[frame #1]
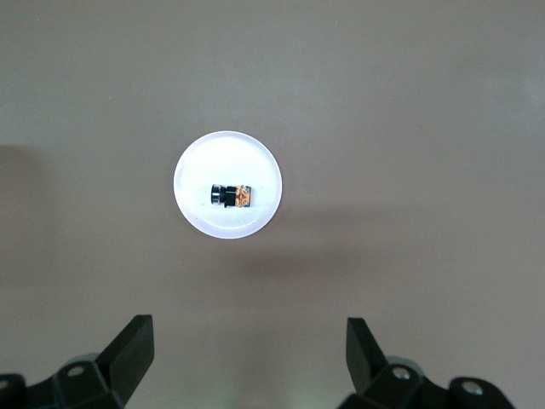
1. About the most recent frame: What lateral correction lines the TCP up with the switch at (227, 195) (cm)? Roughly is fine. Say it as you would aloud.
left: six centimetres
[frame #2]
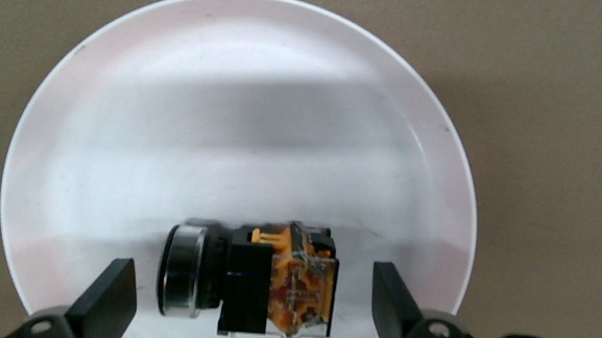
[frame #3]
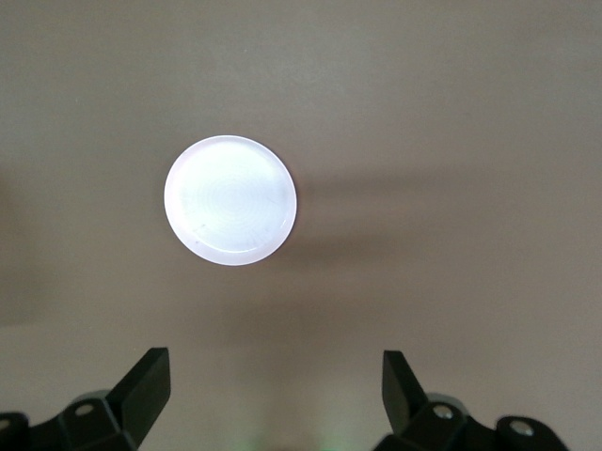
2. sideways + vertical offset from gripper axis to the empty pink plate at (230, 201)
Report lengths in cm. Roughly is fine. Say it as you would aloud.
left: nine centimetres, up: five centimetres
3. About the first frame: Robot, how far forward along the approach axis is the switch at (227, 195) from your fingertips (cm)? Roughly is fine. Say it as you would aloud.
forty centimetres
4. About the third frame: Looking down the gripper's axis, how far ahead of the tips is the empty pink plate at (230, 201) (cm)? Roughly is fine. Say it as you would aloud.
thirty-seven centimetres
